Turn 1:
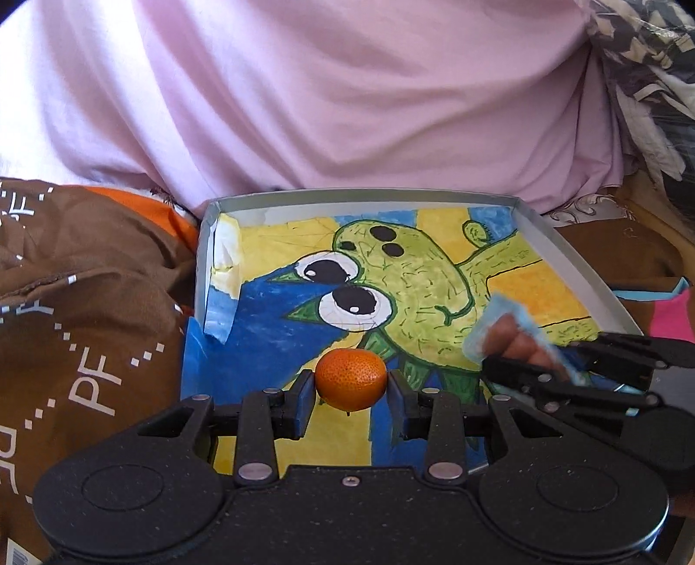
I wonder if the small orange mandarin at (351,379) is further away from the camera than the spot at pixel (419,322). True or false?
False
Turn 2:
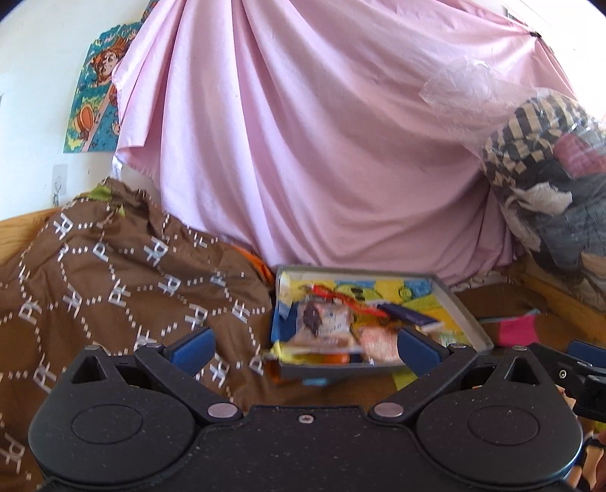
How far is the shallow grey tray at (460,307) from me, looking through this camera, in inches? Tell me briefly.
Looks like 19.3 inches.
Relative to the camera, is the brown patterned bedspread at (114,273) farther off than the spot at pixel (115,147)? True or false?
False
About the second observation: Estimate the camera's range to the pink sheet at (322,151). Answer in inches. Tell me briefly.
Roughly 21.2 inches from the viewpoint.
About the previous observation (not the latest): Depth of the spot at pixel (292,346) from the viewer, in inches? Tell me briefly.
Maybe 8.3 inches.
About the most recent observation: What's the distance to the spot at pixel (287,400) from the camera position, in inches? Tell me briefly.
13.3 inches from the camera.
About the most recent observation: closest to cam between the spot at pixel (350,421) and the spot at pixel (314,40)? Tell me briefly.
The spot at pixel (350,421), I think.
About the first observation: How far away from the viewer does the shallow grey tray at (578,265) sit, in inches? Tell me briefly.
Roughly 11.1 inches.
